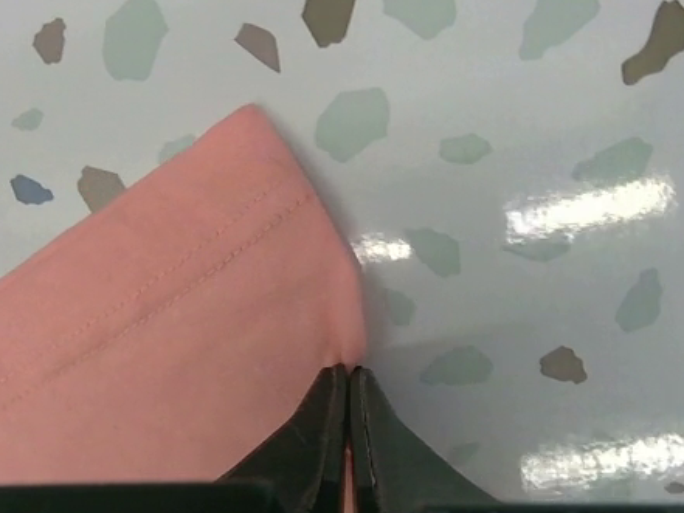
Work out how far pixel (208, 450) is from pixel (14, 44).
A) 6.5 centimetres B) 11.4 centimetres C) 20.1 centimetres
B)

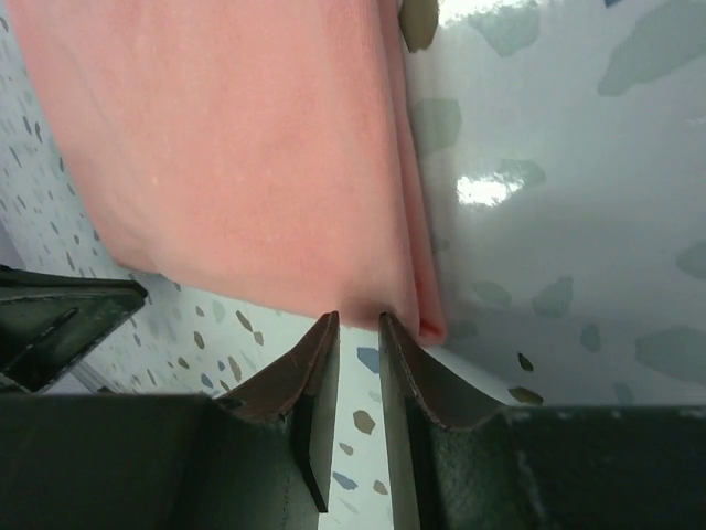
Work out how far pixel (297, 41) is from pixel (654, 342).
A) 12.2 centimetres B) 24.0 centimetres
A)

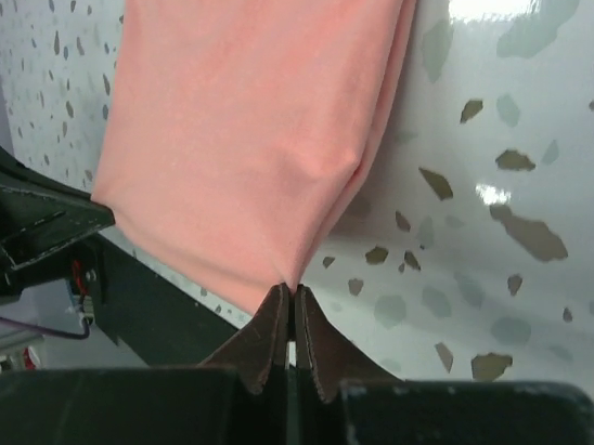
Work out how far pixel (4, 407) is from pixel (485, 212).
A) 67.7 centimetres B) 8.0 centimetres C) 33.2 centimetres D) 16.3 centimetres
D)

